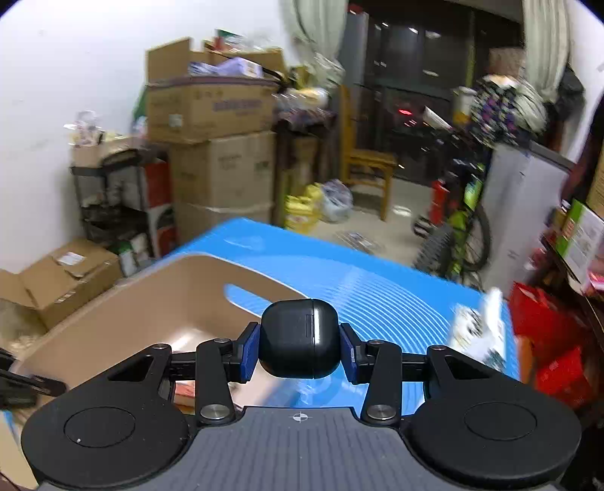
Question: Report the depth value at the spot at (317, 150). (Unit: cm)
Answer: approximately 175.7 cm

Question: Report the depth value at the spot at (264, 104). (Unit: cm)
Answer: approximately 104.2 cm

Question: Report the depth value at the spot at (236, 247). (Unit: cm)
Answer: approximately 60.0 cm

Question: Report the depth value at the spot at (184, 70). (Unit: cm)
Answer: approximately 67.6 cm

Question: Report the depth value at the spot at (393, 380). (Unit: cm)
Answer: approximately 7.1 cm

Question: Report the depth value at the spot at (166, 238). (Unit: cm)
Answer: approximately 119.4 cm

